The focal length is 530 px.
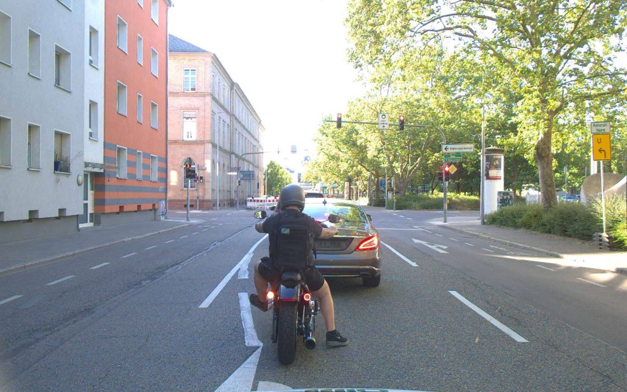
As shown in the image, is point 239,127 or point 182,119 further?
point 239,127

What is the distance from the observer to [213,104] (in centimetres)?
4949

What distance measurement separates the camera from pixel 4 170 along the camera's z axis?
14.5m

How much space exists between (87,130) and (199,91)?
28807 millimetres

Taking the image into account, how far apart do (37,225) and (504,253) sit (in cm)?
1423

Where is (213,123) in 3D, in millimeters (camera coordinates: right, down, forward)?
(-10086, -6283, 50435)

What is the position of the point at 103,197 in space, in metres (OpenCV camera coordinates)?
(-8.93, 0.17, 21.87)

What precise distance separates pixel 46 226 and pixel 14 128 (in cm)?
355

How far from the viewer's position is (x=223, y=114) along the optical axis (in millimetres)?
55163

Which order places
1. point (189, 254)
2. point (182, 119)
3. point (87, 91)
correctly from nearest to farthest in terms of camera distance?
point (189, 254) → point (87, 91) → point (182, 119)

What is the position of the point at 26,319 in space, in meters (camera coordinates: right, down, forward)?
(-3.72, 1.54, 6.71)

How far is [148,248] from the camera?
15418 mm

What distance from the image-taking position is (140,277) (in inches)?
396

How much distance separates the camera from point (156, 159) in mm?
29419

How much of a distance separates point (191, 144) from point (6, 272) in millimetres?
38169

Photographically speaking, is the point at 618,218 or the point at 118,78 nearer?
the point at 618,218

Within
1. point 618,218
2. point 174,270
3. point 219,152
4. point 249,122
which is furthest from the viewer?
point 249,122

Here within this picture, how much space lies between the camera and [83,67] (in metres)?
19.6

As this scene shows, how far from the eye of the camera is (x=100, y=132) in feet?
70.5

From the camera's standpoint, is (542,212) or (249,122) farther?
(249,122)

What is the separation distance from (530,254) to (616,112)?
9.62m

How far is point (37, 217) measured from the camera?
648 inches

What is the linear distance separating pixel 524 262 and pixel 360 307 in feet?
22.4
